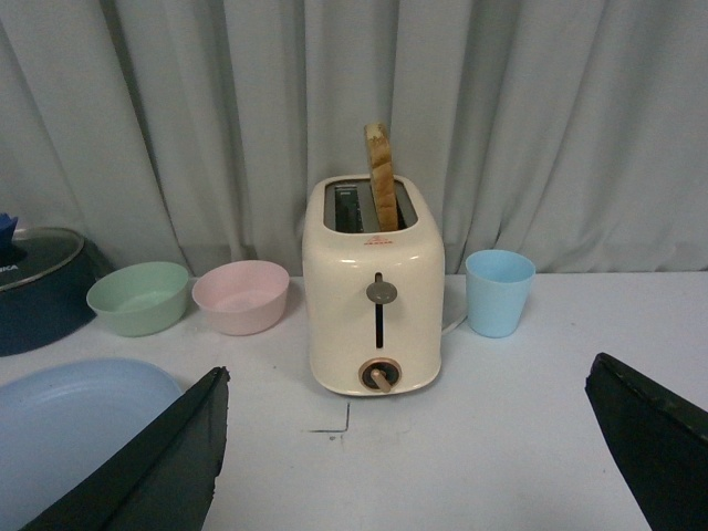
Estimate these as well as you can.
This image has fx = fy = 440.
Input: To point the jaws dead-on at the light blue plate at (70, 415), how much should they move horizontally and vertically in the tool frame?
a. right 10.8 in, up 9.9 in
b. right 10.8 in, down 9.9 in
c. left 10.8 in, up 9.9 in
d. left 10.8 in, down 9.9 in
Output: d
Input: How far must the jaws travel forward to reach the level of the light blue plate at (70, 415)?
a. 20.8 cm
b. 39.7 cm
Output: a
